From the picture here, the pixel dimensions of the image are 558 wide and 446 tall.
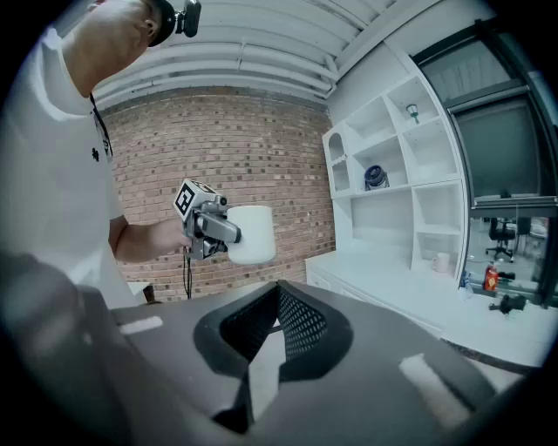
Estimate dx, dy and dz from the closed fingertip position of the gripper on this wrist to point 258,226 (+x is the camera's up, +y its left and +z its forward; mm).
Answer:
(44, 26, 97)

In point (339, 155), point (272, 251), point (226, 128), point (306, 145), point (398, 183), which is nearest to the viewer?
point (272, 251)

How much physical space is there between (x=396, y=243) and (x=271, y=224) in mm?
1175

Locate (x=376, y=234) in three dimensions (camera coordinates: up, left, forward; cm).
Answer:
(-13.6, -88.6, 104.7)

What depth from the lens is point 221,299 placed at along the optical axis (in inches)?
2.91

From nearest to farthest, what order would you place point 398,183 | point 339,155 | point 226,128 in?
1. point 398,183
2. point 226,128
3. point 339,155

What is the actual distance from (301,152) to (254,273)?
4.058 ft

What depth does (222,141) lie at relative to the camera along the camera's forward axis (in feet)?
3.206

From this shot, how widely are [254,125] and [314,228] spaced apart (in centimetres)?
116.1

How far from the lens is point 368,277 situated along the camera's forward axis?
0.660 metres

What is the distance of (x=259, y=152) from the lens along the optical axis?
3.569 ft

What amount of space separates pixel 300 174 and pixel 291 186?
0.161m

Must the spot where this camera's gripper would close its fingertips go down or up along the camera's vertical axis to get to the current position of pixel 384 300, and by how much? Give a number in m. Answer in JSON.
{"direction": "down", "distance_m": 0.306}

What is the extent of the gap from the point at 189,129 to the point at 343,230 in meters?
1.705

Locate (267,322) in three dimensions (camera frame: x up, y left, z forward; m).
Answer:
(-0.083, 0.010, 0.091)

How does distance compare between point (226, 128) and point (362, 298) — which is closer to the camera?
point (362, 298)

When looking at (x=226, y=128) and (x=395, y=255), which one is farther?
(x=226, y=128)

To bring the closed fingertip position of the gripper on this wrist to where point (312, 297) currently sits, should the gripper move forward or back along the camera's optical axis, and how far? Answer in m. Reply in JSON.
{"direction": "back", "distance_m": 0.027}

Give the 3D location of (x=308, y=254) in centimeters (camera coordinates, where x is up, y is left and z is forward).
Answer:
(-34.7, -28.5, 126.7)

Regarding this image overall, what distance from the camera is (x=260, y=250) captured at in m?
0.201

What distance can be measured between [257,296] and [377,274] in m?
0.881

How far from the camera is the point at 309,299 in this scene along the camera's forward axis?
3.02 inches

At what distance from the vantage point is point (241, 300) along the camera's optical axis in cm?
7.4

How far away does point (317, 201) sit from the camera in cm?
130.2

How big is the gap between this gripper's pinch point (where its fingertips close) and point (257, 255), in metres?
0.097

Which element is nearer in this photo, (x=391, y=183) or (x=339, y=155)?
(x=391, y=183)

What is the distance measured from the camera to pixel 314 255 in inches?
50.89
